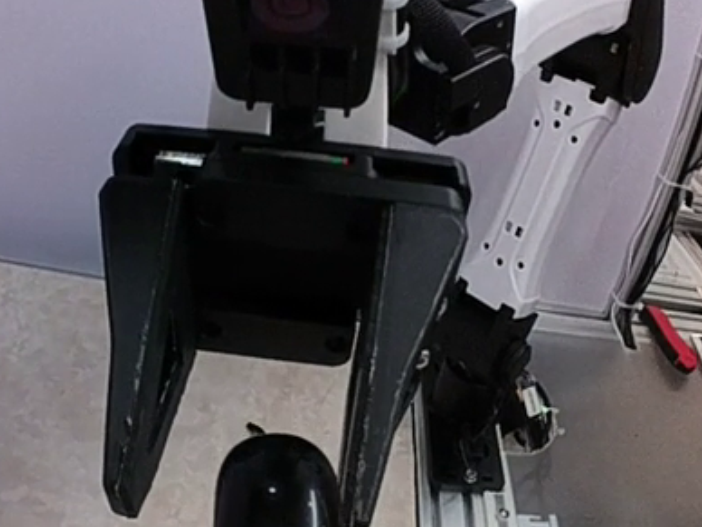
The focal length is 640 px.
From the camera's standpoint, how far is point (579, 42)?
42.3cm

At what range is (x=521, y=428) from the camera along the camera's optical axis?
2.038 feet

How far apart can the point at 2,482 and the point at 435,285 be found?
0.47 m

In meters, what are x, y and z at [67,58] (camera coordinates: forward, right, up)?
(0.648, -0.316, 0.233)

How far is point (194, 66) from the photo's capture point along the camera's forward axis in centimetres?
66.2

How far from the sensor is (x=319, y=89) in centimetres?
13.8

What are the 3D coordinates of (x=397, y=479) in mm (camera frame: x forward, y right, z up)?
(548, 44, -191)

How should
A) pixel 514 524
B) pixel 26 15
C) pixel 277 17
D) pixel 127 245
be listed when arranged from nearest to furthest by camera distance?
pixel 277 17
pixel 127 245
pixel 514 524
pixel 26 15

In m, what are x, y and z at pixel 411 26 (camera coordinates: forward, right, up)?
(0.231, 0.024, 0.089)

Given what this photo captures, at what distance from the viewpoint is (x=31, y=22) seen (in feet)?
2.04

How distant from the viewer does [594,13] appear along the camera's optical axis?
0.35 metres

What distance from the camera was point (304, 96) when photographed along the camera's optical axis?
14.0cm

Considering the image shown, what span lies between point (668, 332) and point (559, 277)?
0.554 feet

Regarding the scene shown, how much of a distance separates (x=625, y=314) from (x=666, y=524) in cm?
32.3

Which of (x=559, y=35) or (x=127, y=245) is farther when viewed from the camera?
(x=559, y=35)

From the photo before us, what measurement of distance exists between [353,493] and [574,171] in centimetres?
40.6

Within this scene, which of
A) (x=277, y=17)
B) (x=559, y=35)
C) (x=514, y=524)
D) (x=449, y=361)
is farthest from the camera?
(x=449, y=361)

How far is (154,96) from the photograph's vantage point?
2.216 ft

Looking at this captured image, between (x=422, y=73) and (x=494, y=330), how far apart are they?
32.6cm

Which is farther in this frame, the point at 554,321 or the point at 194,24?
the point at 554,321

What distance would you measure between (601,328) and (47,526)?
0.68m

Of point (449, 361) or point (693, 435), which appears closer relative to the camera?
point (449, 361)

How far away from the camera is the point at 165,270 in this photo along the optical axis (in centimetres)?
14.3
